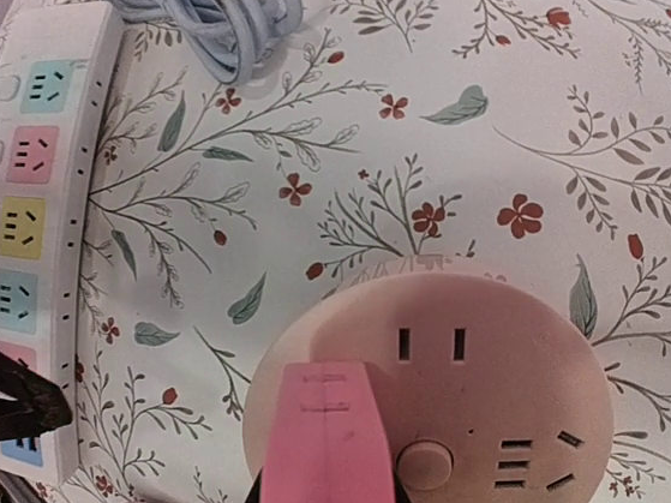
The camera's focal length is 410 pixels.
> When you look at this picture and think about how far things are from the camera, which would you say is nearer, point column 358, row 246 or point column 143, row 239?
point column 358, row 246
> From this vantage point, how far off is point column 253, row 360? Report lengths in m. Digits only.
0.172
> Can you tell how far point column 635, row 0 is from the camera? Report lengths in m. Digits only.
0.129
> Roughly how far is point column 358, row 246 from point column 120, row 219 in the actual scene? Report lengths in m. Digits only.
0.137
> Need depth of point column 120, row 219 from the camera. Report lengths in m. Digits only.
0.207
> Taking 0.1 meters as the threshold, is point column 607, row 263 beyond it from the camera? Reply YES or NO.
YES
